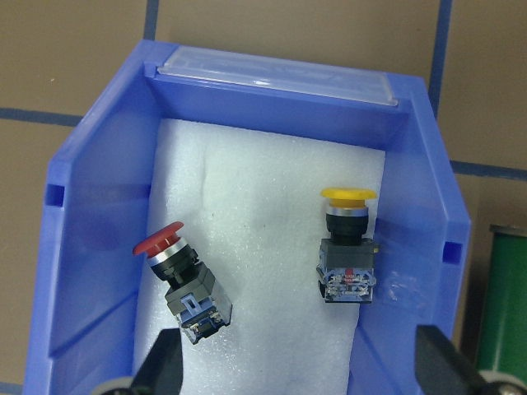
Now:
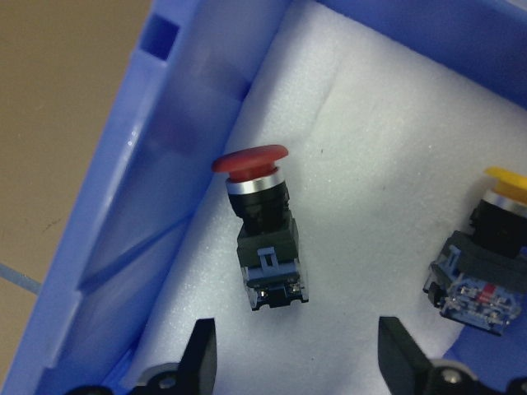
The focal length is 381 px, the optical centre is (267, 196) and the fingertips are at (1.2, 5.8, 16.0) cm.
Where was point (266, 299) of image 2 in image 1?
[201, 333]
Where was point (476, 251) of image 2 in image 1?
[330, 249]
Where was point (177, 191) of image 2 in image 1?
[112, 276]
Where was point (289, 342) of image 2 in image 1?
[238, 362]
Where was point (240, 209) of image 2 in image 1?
[161, 275]
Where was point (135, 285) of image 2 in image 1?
[101, 350]
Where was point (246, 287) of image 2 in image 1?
[182, 329]
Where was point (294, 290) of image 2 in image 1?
[217, 319]
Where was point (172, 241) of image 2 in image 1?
[127, 313]
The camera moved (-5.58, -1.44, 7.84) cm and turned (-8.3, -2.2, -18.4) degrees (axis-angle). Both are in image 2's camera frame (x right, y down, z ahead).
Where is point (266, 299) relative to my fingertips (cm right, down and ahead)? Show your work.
Match in image 1: (201, 333)
Lens distortion: small
Corrected for the turn = (201, 333) rotated by (8.3, 2.2, 18.4) degrees = (188, 250)
Disparity in x = 188 - 266 = -78 px
Pixels from centre = 188 - 267 = -79 px
Depth = (focal length * move right - pixels from centre * move ahead) / disparity = (381 * (-5.58) - (-79) * 7.84) / (-78) = (-2125.98 - (-619.36)) / (-78) = -1506.62 / (-78) = 19.3 cm
Right of the camera = (x - centre x) * depth / focal length = (266 - 267) * 19.3 / 381 = -0.1 cm
Down from the camera = (y - centre y) * depth / focal length = (299 - 196) * 19.3 / 381 = 5.2 cm
Offset = (right, down, depth) - fingertips = (-0.1, 5.2, 19.3) - (1.2, 5.8, 16.0) = (-1.3, -0.6, 3.3) cm
Would closing now pinch that exact spot? no
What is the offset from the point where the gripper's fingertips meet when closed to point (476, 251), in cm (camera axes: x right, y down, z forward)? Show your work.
Match in image 1: (330, 249)
Lens distortion: small
Corrected for the turn = (330, 249) rotated by (8.3, 2.2, 18.4) degrees = (333, 214)
Disparity in x = 333 - 476 = -143 px
Pixels from centre = 333 - 267 = 66 px
Depth = (focal length * move right - pixels from centre * move ahead) / disparity = (381 * (-5.58) - 66 * 7.84) / (-143) = (-2125.98 - 517.44) / (-143) = -2643.42 / (-143) = 18.5 cm
Right of the camera = (x - centre x) * depth / focal length = (476 - 267) * 18.5 / 381 = 10.1 cm
Down from the camera = (y - centre y) * depth / focal length = (251 - 196) * 18.5 / 381 = 2.7 cm
Offset = (right, down, depth) - fingertips = (10.1, 2.7, 18.5) - (1.2, 5.8, 16.0) = (8.9, -3.1, 2.5) cm
Would closing now pinch that exact spot? no
